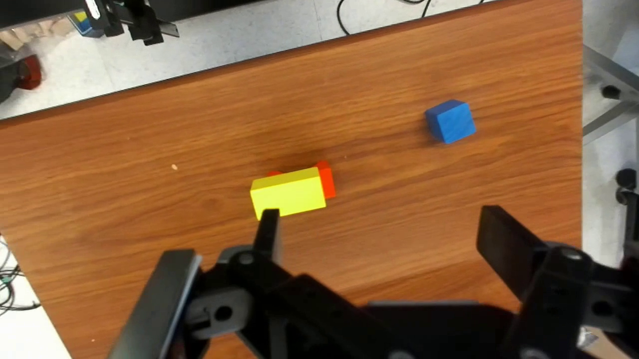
What's the camera depth reading for the point at (240, 145) in cm?
The point at (240, 145) sits about 34.6cm away.
Which has more distance from the camera: the point at (205, 65) or the point at (507, 20)?
That's the point at (205, 65).
How far away from the viewer does the point at (250, 98) sit in cm?
Roughly 33.2cm.
